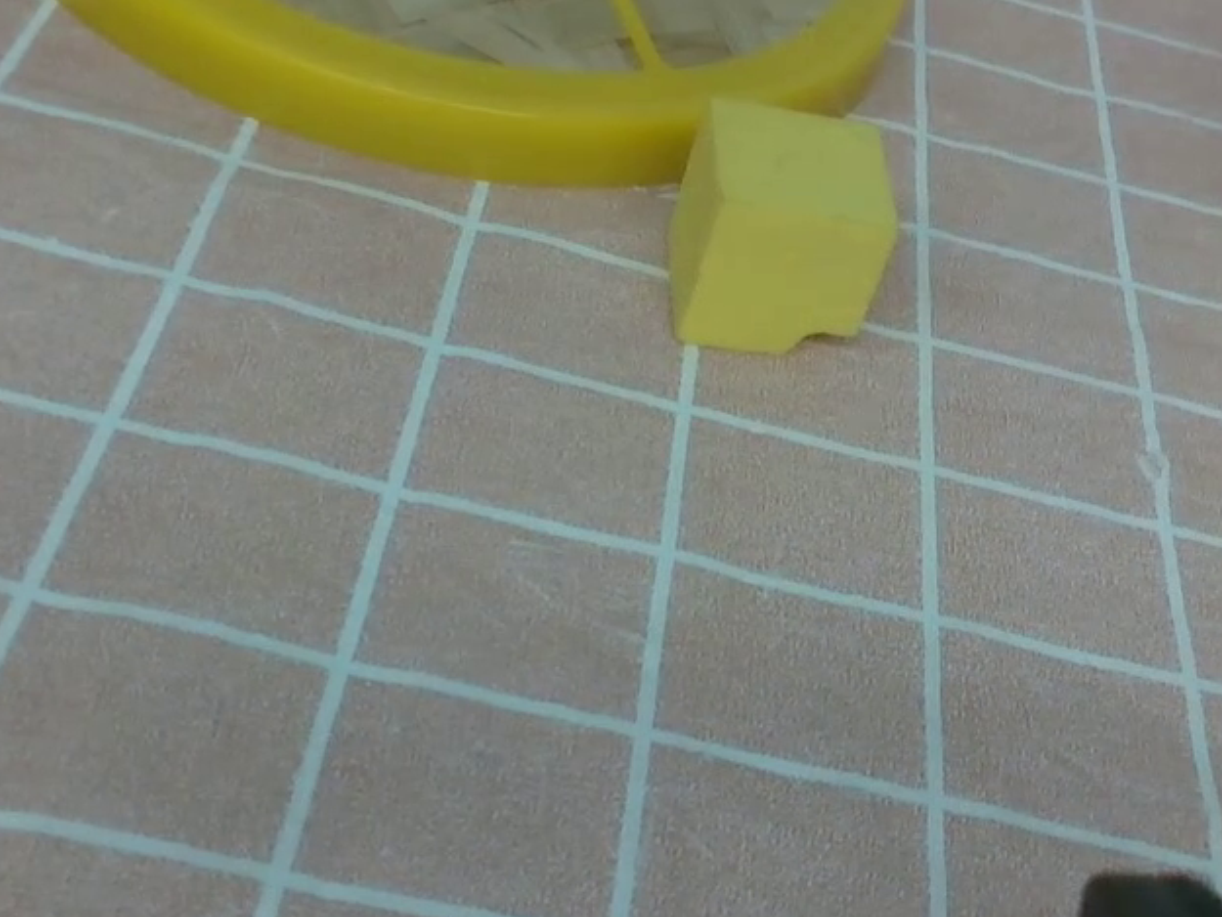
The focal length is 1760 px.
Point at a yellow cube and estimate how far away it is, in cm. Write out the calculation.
Position in the image: (785, 229)
Edges: (762, 352), (804, 114)
Span in pixels = √((804 − 762)² + (352 − 114)²) = 242 px
Real span ≈ 4.7 cm
Depth = focal length × real span / span in pixels = 1760 × 4.7 / 242 = 34.2 cm
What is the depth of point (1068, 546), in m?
0.330
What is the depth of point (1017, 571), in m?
0.322
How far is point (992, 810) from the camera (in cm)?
28.1
